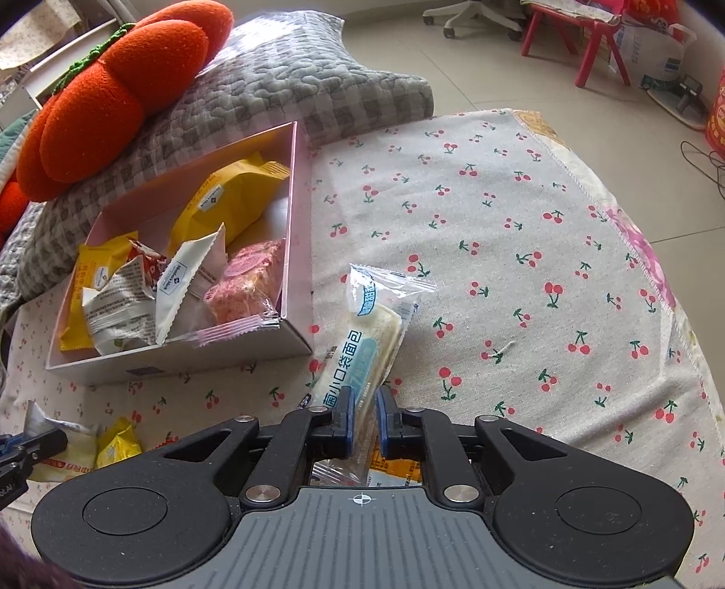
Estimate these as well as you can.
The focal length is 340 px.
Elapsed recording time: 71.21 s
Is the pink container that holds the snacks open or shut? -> It is open at the top.
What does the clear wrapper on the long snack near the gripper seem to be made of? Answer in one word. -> Plastic
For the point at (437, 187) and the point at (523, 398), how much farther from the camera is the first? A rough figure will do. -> 8 cm.
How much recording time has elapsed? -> 71.21 seconds
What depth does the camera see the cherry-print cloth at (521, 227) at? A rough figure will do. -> 21 cm.
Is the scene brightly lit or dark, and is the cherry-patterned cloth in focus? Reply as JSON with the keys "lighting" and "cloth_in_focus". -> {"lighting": "bright", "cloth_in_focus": true}
